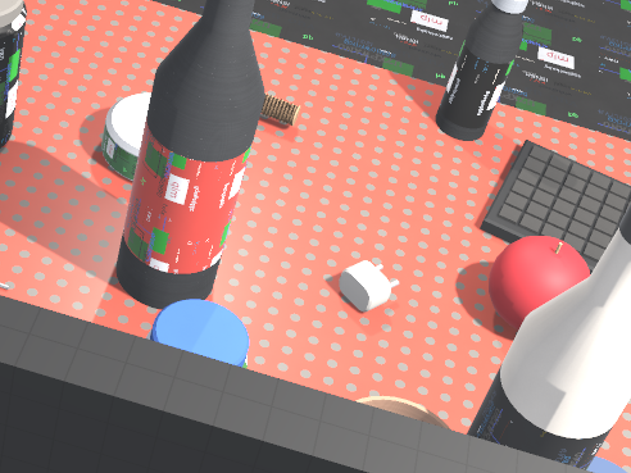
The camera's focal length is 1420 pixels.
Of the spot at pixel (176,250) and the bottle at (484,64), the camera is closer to the spot at pixel (176,250).
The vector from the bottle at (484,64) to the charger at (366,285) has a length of 25.8 centimeters.
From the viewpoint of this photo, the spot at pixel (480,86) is 124.8 centimeters away.
